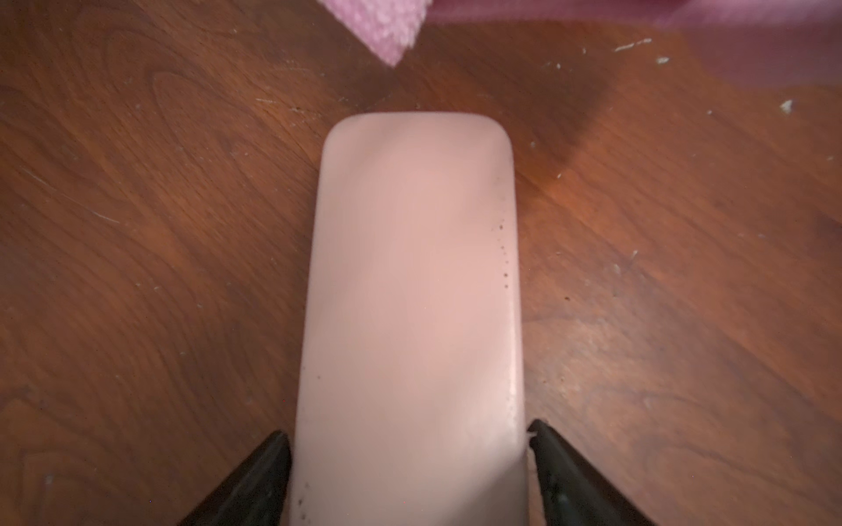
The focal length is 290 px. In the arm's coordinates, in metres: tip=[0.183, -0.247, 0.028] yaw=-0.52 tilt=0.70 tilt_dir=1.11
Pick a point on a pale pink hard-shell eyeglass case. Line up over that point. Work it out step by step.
Pale pink hard-shell eyeglass case: pixel (410, 296)
Spot straight below the gripper: (416, 431)
Error right in the image ≈ -0.001 m
Error up in the image ≈ 0.038 m
Image right, in the arm's axes = (cos(yaw), sin(yaw)) = (cos(-0.52), sin(-0.52)) = (0.868, -0.497)
Image up, in the arm's axes = (-sin(yaw), cos(yaw)) = (0.497, 0.868)
Move = error right * image right + error up * image up = -0.001 * (0.868, -0.497) + 0.038 * (0.497, 0.868) = (0.018, 0.033) m
Target = tip + move = (0.183, -0.247) + (0.018, 0.033) = (0.201, -0.214) m
Distance to move = sqrt(0.018^2 + 0.033^2) = 0.038 m
Lined up before moving (within 0.02 m)? 0.038 >= 0.02, so no
